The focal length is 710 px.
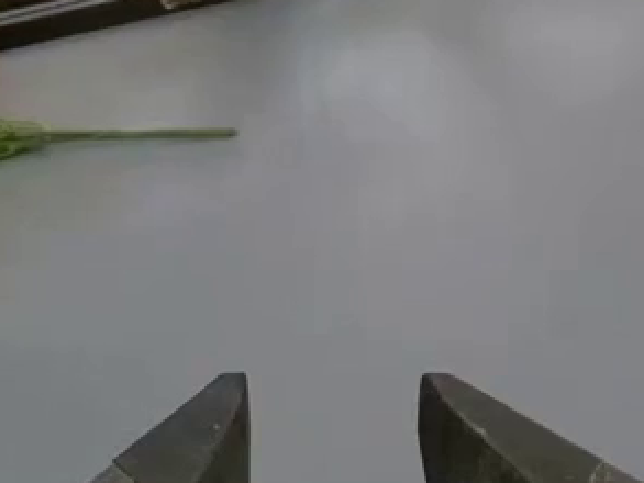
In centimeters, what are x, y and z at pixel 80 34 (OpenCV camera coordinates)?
(-17.8, -15.2, 51.7)

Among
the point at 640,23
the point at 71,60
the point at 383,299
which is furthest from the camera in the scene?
the point at 71,60

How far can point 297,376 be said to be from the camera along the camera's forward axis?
0.279m

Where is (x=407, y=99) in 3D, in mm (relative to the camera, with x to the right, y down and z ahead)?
(45, -76, 397)

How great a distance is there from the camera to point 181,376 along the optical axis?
0.287m

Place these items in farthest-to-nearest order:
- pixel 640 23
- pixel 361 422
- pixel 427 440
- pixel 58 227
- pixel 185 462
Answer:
pixel 640 23, pixel 58 227, pixel 361 422, pixel 427 440, pixel 185 462

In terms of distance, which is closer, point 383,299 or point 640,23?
point 383,299

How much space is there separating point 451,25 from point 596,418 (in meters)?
0.274

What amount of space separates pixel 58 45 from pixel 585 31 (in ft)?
1.155

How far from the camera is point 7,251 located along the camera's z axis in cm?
35.9

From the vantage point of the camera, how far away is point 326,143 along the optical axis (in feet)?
1.251

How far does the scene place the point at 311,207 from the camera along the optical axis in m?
0.348

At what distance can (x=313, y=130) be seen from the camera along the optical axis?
1.283 feet

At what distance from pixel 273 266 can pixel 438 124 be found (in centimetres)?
12.2

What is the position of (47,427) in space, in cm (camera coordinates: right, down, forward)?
(-11.2, 7.6, 27.8)

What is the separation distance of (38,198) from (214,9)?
0.203m

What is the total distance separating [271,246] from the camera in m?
0.332

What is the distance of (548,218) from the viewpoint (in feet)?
1.049

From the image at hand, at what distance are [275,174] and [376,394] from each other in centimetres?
14.4

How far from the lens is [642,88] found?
0.373 metres

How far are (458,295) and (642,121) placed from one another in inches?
5.45

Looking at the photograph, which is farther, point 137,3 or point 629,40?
point 137,3

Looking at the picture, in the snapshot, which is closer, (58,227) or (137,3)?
(58,227)
